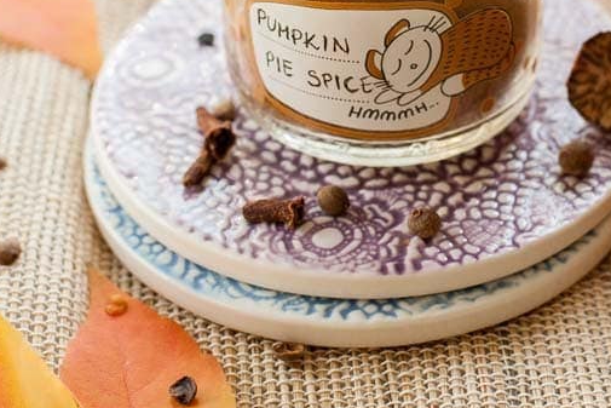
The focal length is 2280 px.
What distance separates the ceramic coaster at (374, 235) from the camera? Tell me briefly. 16.1 inches from the camera.
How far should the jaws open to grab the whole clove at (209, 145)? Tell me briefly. 0.2 inches, roughly.
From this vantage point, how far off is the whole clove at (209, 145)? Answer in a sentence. That's 16.7 inches.
